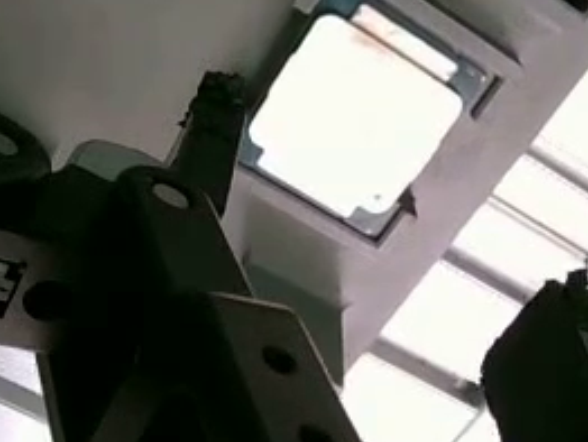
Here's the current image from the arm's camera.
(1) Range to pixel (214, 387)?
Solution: 3.3 inches
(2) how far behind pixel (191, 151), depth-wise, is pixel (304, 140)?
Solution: 3.7 inches
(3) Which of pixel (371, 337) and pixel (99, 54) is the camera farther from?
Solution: pixel (371, 337)
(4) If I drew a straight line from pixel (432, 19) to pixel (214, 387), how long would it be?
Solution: 6.0 inches
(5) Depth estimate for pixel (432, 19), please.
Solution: 8.5 inches
